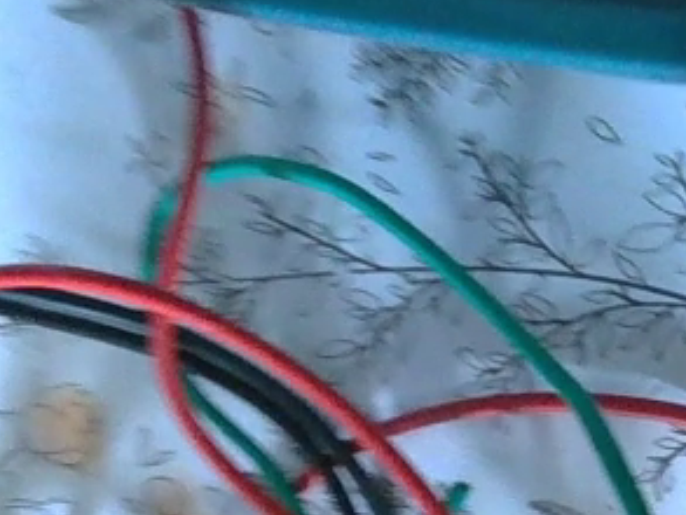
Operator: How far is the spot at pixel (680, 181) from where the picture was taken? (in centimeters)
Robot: Roughly 13.3cm
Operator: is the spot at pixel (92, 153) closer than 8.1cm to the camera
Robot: No
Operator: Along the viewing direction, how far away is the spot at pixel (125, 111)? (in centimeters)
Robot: Roughly 17.8cm
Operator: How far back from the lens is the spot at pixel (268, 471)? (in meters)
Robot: Roughly 0.164m
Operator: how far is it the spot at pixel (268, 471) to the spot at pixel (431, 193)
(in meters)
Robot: Roughly 0.057m
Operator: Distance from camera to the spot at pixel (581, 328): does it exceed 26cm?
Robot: No
